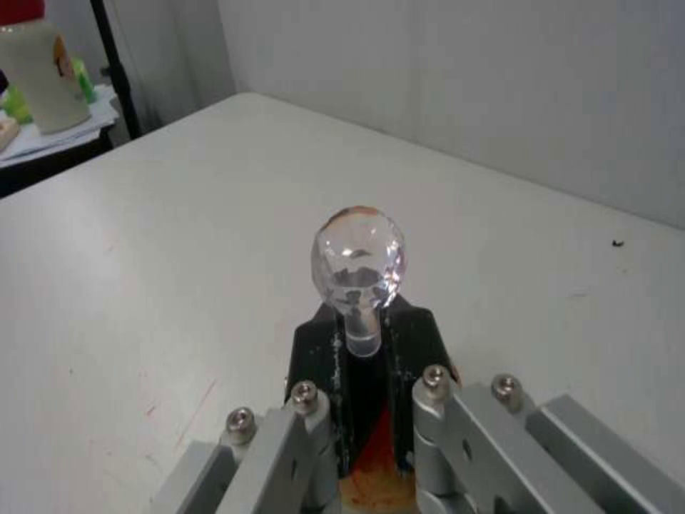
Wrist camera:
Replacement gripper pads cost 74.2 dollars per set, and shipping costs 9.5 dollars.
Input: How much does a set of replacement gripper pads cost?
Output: A set of replacement gripper pads costs 74.2 dollars.
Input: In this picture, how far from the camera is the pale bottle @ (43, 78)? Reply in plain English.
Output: I'd say 58.9 cm.
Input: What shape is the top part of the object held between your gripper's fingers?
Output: It is round like a ball, with flat facets cut into it.
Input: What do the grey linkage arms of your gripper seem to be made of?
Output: Metal
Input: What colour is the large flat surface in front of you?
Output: The surface is white.
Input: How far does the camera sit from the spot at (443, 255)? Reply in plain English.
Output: 21.5 cm, roughly.
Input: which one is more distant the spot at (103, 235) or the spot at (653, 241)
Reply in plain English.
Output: The spot at (103, 235) is more distant.
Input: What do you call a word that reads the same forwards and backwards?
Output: A palindrome
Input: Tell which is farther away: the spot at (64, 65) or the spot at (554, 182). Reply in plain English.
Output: My answer is the spot at (64, 65).
